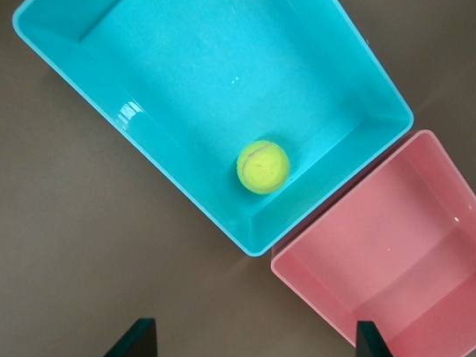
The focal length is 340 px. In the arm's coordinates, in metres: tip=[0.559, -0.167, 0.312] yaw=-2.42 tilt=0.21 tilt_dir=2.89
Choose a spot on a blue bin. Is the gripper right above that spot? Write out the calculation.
Blue bin: pixel (113, 106)
Where the gripper would land: (243, 189)
Offset right in the picture ≈ -0.131 m
Offset up in the picture ≈ 0.102 m
Picture right, in the arm's axes = (cos(yaw), sin(yaw)) = (cos(-2.42), sin(-2.42)) = (-0.751, -0.661)
Picture up, in the arm's axes = (-sin(yaw), cos(yaw)) = (0.661, -0.751)
Move = offset right * picture right + offset up * picture up = -0.131 * (-0.751, -0.661) + 0.102 * (0.661, -0.751) = (0.166, 0.010) m
Target = tip + move = (0.559, -0.167) + (0.166, 0.010) = (0.725, -0.157) m
Distance to move = sqrt(0.166^2 + 0.010^2) = 0.166 m
Lined up (within 0.02 m)? 0.166 >= 0.02, so no
